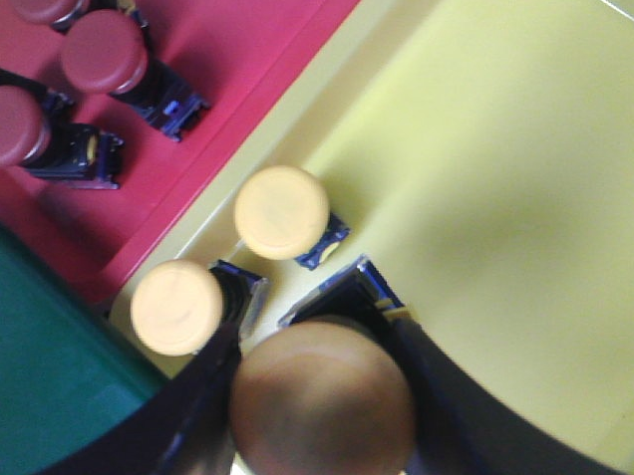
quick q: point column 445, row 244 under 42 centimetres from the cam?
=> yep
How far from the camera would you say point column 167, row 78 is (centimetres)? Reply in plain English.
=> In this image, the depth of point column 167, row 78 is roughly 24.9 centimetres.
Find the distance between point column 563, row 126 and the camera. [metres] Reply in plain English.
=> From where the picture was taken, point column 563, row 126 is about 0.251 metres away.
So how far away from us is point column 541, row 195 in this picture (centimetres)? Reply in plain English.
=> Relative to the camera, point column 541, row 195 sits at a depth of 24.9 centimetres.
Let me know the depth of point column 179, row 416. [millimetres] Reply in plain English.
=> Point column 179, row 416 is at a depth of 76 millimetres.
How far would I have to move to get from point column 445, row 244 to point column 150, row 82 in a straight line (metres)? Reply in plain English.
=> In the real scene, point column 445, row 244 and point column 150, row 82 are separated by 0.167 metres, point to point.
